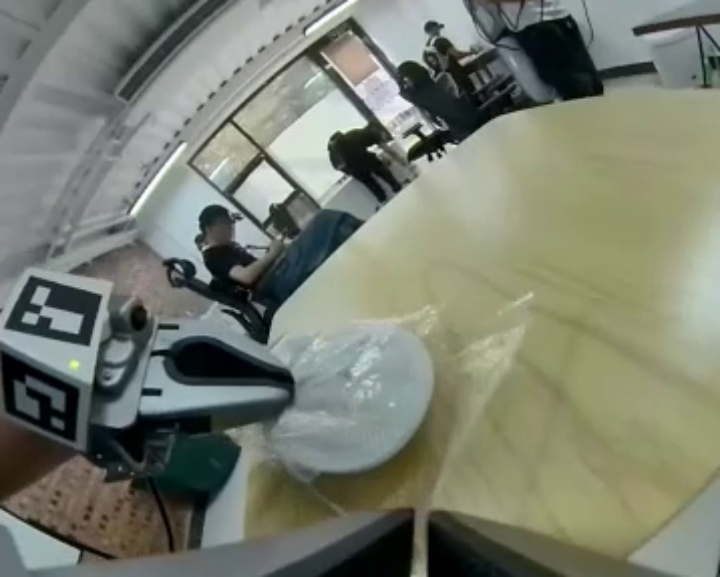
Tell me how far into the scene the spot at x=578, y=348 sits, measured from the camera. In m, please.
Approximately 0.117 metres.
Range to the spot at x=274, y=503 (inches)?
8.0 inches from the camera.
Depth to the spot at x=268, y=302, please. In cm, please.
It's roughly 197.2 centimetres from the lens.
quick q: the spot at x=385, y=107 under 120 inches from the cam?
no
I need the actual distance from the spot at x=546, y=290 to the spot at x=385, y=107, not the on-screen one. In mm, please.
About 5620 millimetres.
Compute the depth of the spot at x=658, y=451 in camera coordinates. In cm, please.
6.2 centimetres from the camera.
